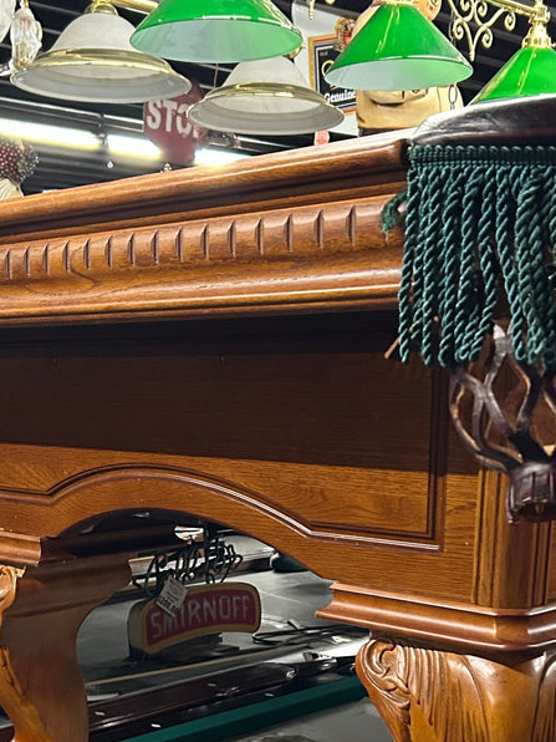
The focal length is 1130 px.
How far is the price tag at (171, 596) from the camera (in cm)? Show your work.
Edge pixels: (180, 580), (164, 612)
Physical size ≈ 7.2 cm
Size in pixels = √((180 − 164)² + (612 − 580)²) = 36 px
Depth = focal length × physical size / size in pixels = 1130 × 7.2 / 36 = 226.0 cm
